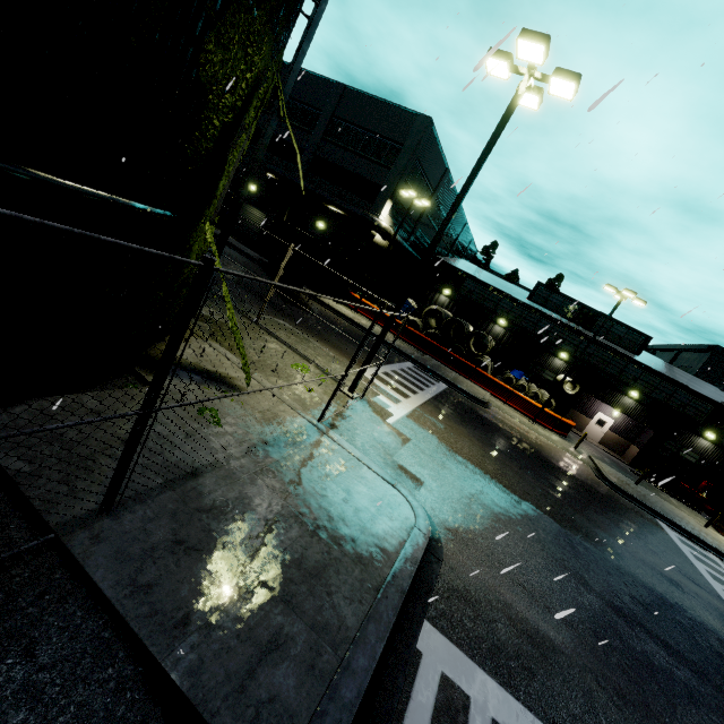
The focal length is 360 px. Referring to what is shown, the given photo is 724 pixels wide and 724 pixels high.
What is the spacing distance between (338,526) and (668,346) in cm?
6982

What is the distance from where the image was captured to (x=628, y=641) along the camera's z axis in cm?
724

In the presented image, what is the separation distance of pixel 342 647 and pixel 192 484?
8.83 feet

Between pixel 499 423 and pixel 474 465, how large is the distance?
29.0ft

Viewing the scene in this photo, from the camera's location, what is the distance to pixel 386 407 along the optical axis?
1263 centimetres

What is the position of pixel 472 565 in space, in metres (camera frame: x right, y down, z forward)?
(2.11, 3.88, 6.91)

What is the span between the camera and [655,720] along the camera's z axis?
569 cm

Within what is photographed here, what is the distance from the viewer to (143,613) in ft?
10.7

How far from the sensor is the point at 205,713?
9.42 feet

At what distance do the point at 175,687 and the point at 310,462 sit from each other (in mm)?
3941

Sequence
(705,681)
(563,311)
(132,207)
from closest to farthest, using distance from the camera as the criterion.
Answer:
1. (132,207)
2. (705,681)
3. (563,311)

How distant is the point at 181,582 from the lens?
3676mm

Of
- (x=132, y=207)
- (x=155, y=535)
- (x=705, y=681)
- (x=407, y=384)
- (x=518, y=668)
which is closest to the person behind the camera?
(x=155, y=535)

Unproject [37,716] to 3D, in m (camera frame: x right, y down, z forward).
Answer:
(-2.27, 2.48, 2.54)

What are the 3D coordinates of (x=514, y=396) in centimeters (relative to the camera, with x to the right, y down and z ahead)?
(1080, 245, 2570)

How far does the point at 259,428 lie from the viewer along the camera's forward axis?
22.7 ft

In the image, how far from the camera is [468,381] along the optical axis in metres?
26.2

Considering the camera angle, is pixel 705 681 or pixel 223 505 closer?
pixel 223 505

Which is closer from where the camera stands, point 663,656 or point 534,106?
point 663,656

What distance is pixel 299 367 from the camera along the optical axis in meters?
11.0

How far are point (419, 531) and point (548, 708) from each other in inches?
108

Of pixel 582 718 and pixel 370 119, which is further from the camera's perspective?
pixel 370 119

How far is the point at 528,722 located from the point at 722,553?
826 inches
